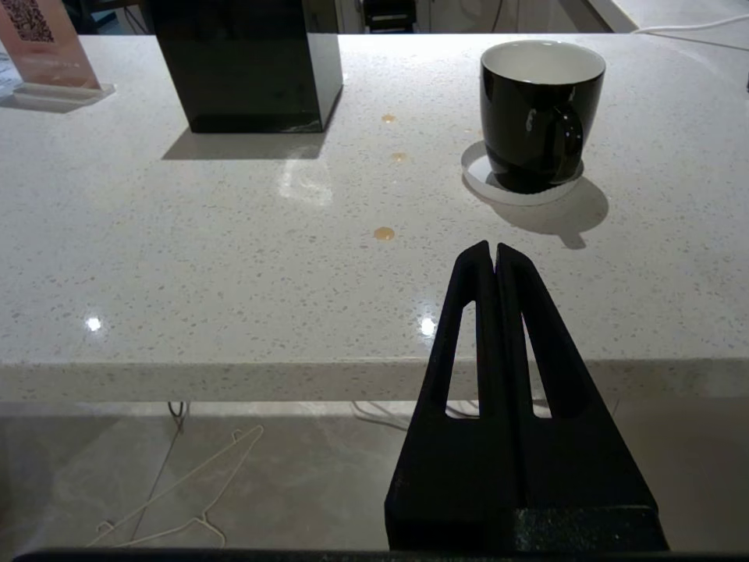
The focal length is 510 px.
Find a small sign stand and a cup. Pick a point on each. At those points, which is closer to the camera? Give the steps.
Small sign stand: pixel (36, 47), depth ≈ 53.6 cm
Cup: pixel (538, 118), depth ≈ 35.1 cm
Comparison: 35.1 < 53.6
Closer to the camera: cup
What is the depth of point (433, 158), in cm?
45.9
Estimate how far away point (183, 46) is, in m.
0.44
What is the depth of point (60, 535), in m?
1.05
